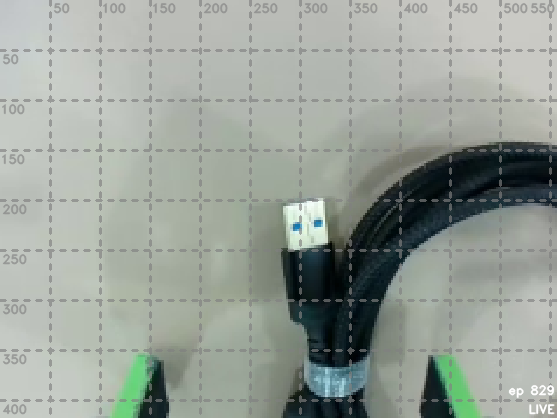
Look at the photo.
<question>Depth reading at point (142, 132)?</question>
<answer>Roughly 127 mm.</answer>
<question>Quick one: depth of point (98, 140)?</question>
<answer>Roughly 126 mm.</answer>
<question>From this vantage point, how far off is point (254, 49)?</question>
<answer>Roughly 123 mm.</answer>
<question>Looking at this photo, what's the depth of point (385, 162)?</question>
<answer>Roughly 133 mm.</answer>
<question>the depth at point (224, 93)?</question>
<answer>Roughly 126 mm.</answer>
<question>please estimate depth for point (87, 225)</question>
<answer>Roughly 132 mm.</answer>
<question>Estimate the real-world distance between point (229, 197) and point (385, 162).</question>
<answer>Roughly 45 mm.</answer>
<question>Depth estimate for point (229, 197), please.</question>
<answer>Roughly 133 mm.</answer>
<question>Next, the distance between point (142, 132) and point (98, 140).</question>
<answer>Roughly 13 mm.</answer>
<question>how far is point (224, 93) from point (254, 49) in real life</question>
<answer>Roughly 14 mm.</answer>
